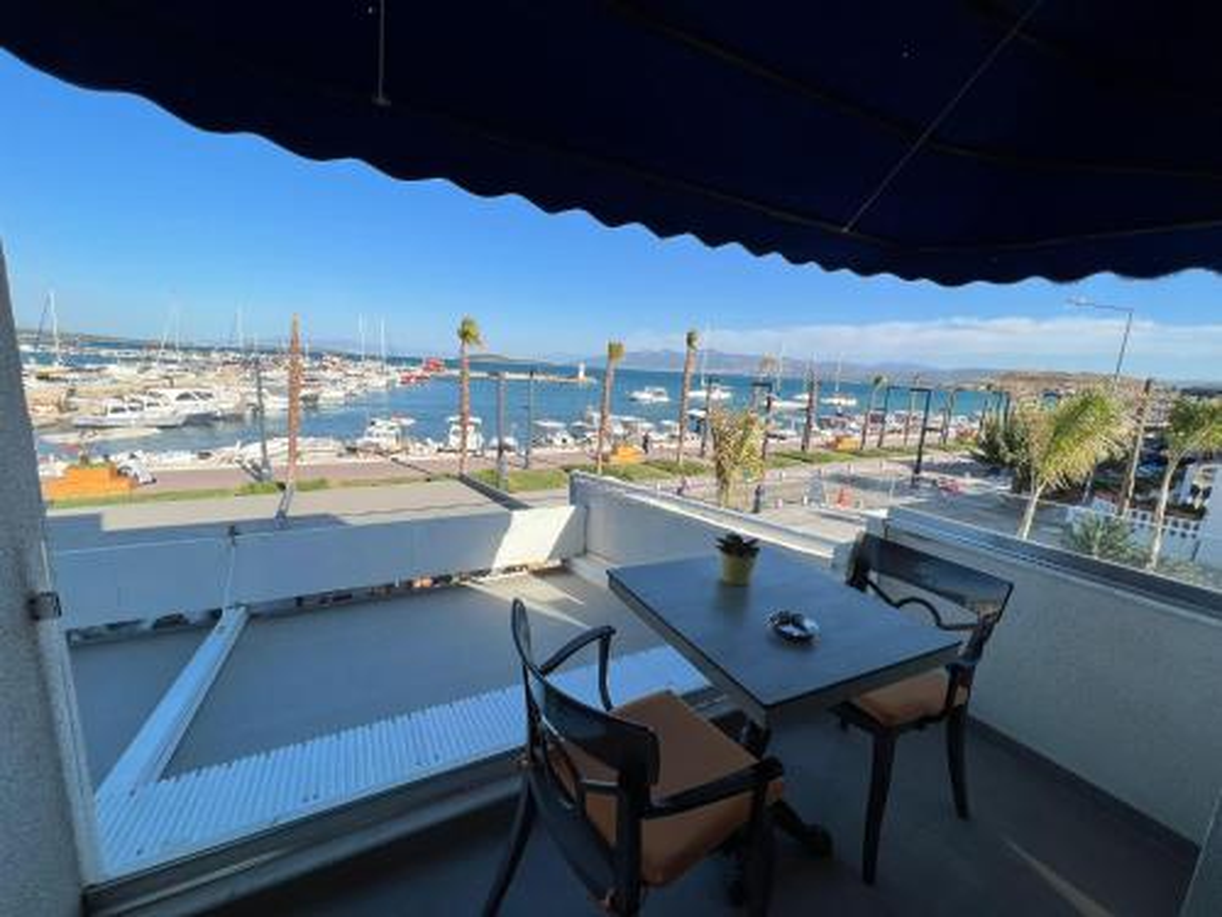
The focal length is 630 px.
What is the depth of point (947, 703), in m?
2.108
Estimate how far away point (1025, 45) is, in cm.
154.6
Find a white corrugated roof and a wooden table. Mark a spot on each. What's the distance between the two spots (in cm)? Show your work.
White corrugated roof: pixel (343, 764), depth ≈ 220.6 cm
Wooden table: pixel (773, 659), depth ≈ 178.2 cm
Offset across the image ≈ 147.9 cm
Depth offset = 220.6 − 178.2 = 42.4 cm
Straight-line distance = √(offset across the image² + depth offset²) = √(147.9² + 42.4²) = 153.9 cm
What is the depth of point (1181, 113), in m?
1.638
